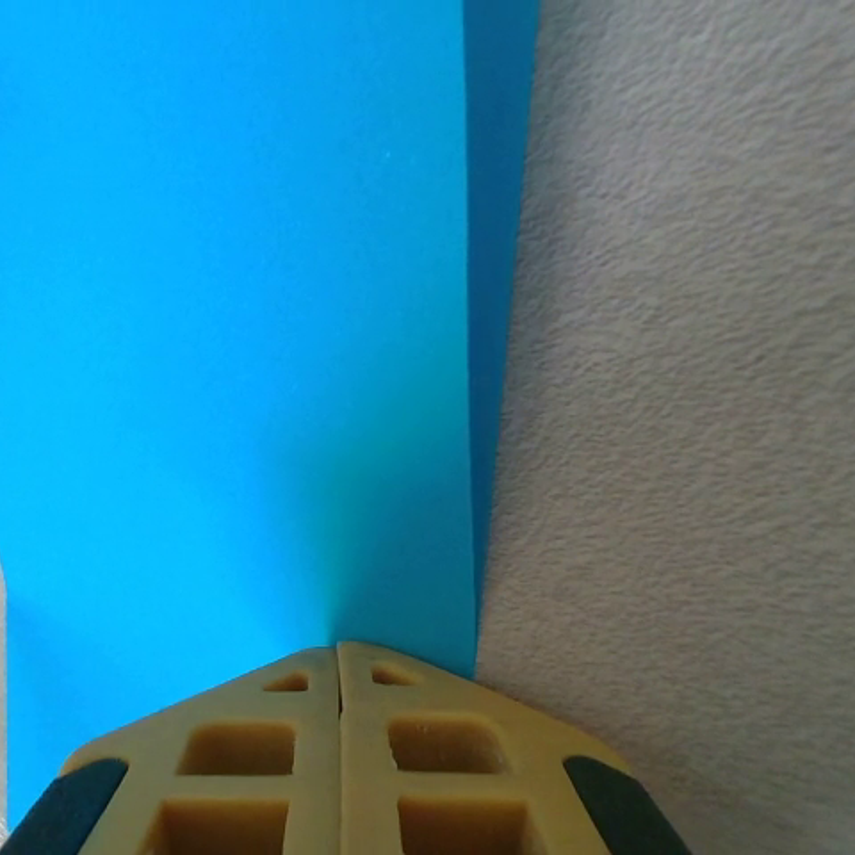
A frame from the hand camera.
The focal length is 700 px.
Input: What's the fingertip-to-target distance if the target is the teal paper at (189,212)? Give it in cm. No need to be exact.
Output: Roughly 6 centimetres.
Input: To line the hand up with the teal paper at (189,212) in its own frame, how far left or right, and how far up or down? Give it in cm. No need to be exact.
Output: Left 2 centimetres / up 6 centimetres.
